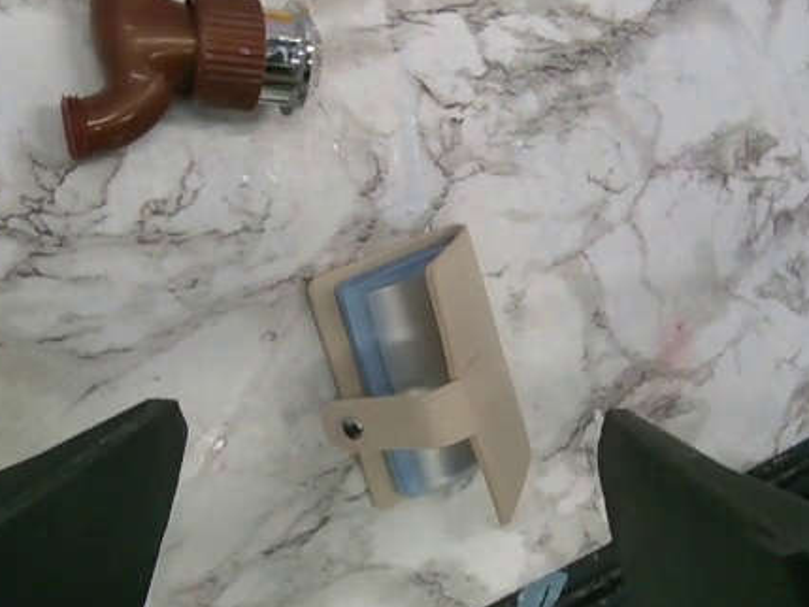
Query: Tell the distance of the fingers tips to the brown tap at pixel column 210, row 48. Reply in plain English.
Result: Around 147 mm to the brown tap at pixel column 210, row 48.
